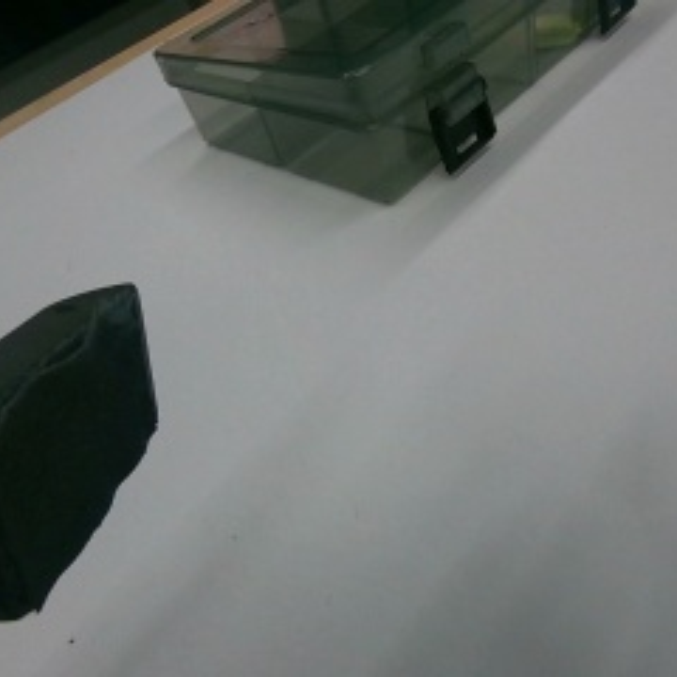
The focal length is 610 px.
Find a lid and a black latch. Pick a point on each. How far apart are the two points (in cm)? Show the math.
Lid: at (328, 60), depth ~ 20.7 cm
Black latch: at (461, 122), depth ~ 22.4 cm
Difference across the image ~ 4.9 cm
Depth difference = 22.4 - 20.7 = 1.7 cm
Distance = sqrt(difference across the image**2 + depth difference**2) = sqrt(4.9**2 + 1.7**2) = 5.2 cm
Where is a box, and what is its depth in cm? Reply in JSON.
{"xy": [351, 91], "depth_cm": 19.5}
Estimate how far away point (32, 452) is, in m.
0.07
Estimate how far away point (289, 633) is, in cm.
13.0
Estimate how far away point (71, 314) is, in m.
0.08
